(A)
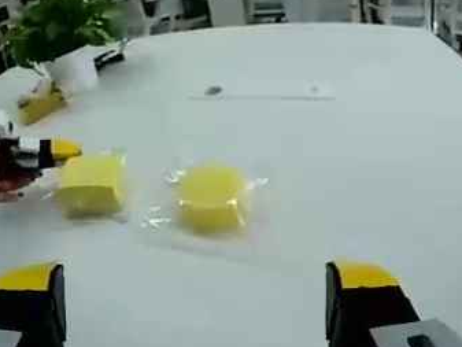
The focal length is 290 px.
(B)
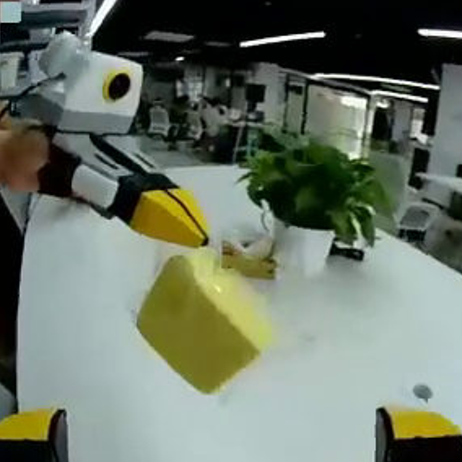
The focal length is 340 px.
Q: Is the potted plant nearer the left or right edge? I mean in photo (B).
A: right
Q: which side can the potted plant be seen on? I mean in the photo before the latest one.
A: left
